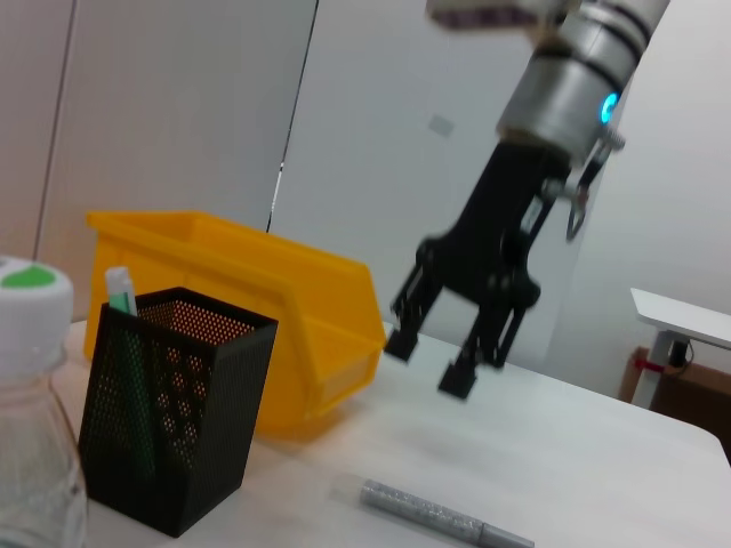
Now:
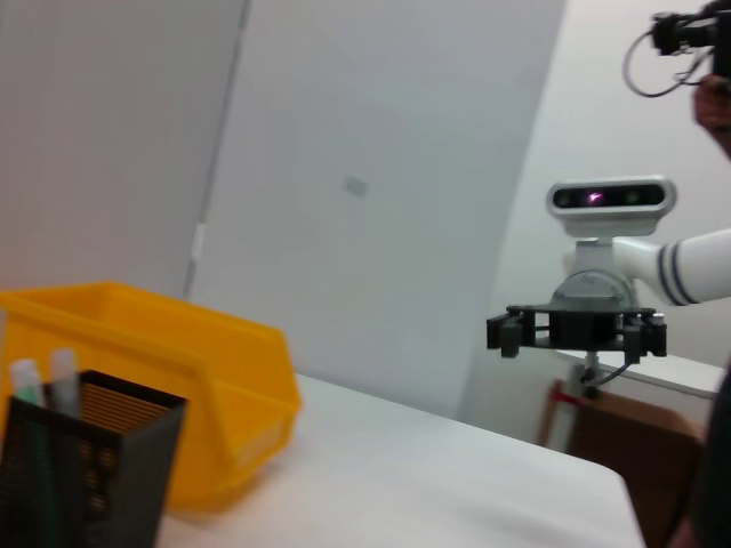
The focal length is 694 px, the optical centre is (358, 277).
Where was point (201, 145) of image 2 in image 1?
[287, 81]
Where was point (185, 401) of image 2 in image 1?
[274, 322]
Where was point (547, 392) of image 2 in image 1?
[630, 359]
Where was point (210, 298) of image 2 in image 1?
[292, 240]
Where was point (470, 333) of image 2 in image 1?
[558, 287]
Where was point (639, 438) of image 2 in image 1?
[726, 412]
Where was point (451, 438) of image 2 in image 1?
[538, 390]
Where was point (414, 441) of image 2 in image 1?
[499, 390]
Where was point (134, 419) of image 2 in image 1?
[223, 338]
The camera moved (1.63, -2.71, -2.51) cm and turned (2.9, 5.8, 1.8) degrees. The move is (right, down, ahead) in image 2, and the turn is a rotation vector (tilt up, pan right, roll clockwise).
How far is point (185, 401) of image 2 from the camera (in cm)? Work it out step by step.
Match in image 1: (274, 322)
Lens distortion: small
Without the rotation = (274, 322) rotated by (-2.9, -5.8, -1.8) degrees = (203, 362)
Disparity in y = 362 − 401 = -39 px
Pixels from centre = 362 − 277 = 85 px
Depth = (focal length × move down − pixels from centre × move ahead) ÷ disparity = (694 × (-2.71) − 85 × (-2.51)) ÷ (-39) = (-1880.74 − (-213.35)) ÷ (-39) = -1667.39 ÷ (-39) = 42.8 cm
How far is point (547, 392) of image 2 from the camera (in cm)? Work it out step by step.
Match in image 1: (630, 359)
Lens distortion: small
Without the rotation = (630, 359) rotated by (-2.9, -5.8, -1.8) degrees = (556, 384)
Disparity in x = 556 − 547 = 9 px, too small to triangulate
Depth by eye ≈ 265.2 cm
